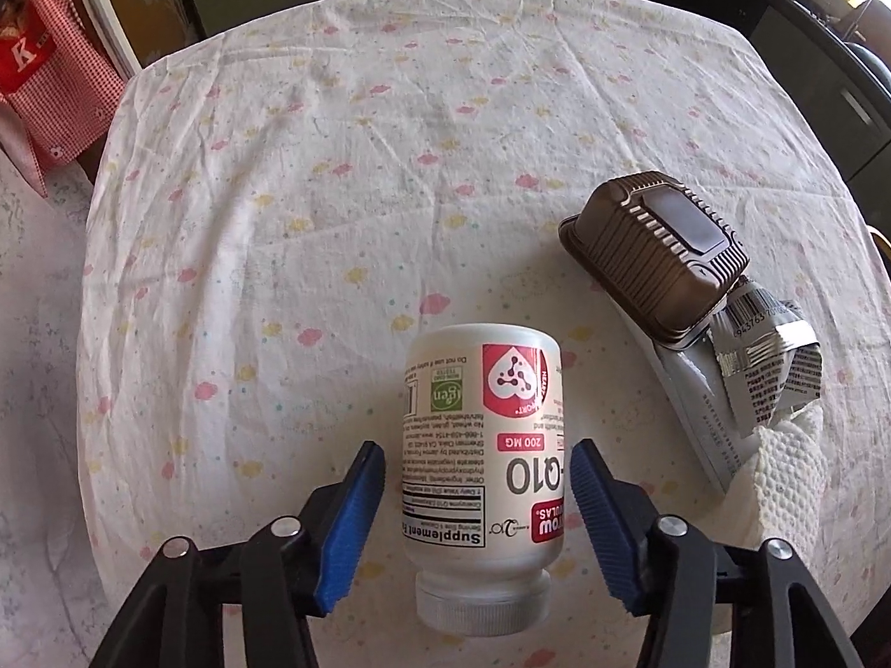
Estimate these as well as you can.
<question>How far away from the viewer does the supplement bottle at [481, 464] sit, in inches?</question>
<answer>It's 3.6 in away.</answer>
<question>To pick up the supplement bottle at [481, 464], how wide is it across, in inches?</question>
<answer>Looks like 1.7 in.</answer>
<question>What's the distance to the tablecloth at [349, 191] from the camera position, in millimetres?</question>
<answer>162 mm.</answer>
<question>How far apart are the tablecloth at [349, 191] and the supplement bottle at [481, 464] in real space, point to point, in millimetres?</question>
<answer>Best guess: 136 mm.</answer>
